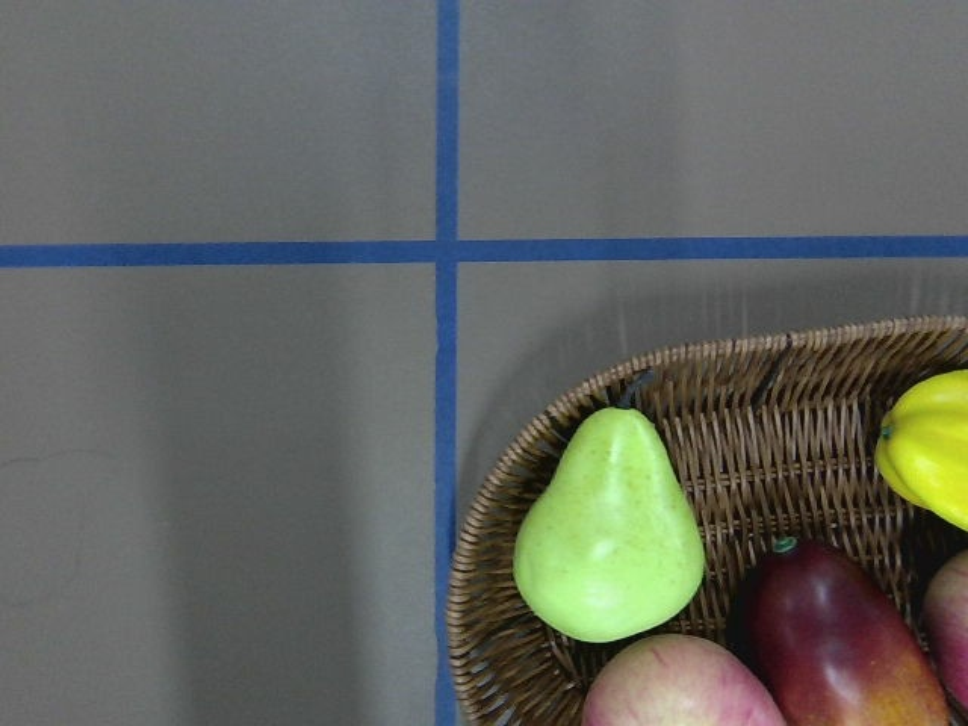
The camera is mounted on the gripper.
will need to grip the pear, how wide is it
Measure in millimeters.
74 mm
What is the distance between the camera and the pear? Measure in millimeters.
263 mm
